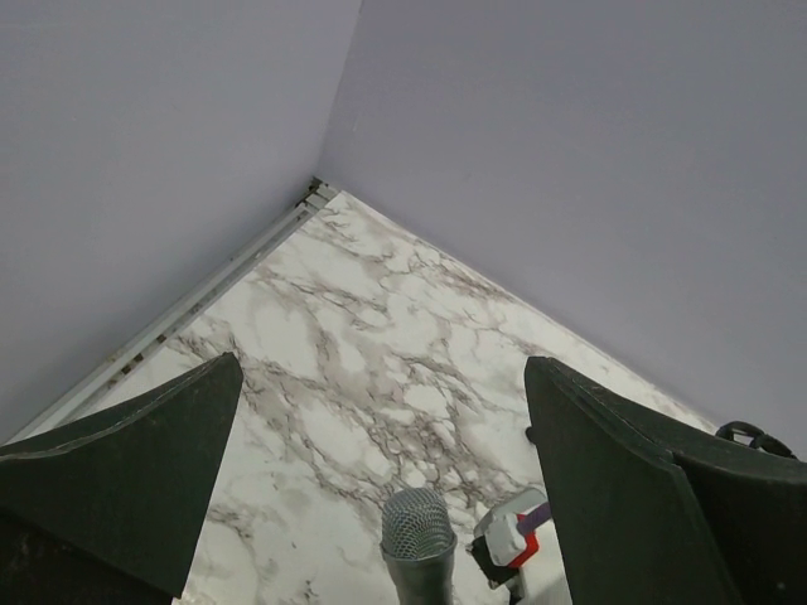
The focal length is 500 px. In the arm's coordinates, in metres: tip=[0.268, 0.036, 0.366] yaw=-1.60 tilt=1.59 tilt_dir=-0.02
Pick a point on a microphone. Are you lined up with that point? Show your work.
Microphone: at (419, 541)
Spot straight below the gripper: (236, 597)
Offset right in the picture ≈ 0.085 m
Offset up in the picture ≈ 0.006 m
Picture right, in the arm's axes = (cos(yaw), sin(yaw)) = (cos(-1.60), sin(-1.60)) = (-0.029, -1.000)
Picture up, in the arm's axes = (-sin(yaw), cos(yaw)) = (1.000, -0.029)
Move = offset right · picture right + offset up · picture up = 0.085 · (-0.029, -1.000) + 0.006 · (1.000, -0.029) = (0.004, -0.085) m
New position = tip + move = (0.268, 0.036) + (0.004, -0.085) = (0.272, -0.049) m
Length of the move = √(0.004² + (-0.085)²) = 0.085 m
Lined up (within 0.02 m)? 0.085 ≥ 0.02, so no
